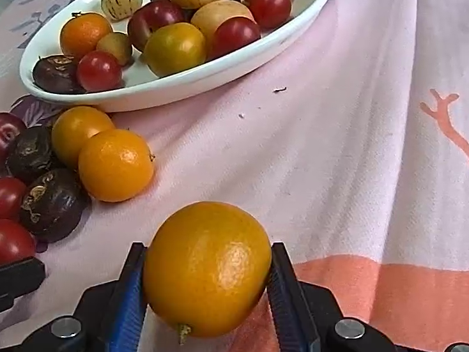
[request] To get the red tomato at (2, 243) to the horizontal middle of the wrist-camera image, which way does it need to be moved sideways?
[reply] right
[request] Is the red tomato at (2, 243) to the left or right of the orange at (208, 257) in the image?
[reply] left
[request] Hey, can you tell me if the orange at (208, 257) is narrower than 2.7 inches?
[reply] yes
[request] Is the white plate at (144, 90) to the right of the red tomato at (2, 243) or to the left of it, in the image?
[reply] right
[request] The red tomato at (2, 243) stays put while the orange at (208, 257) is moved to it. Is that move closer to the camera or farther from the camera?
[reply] farther
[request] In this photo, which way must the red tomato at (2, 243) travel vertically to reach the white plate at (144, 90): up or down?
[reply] up
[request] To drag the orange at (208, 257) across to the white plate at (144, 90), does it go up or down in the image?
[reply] up
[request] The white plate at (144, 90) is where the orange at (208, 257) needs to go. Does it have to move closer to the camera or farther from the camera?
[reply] farther
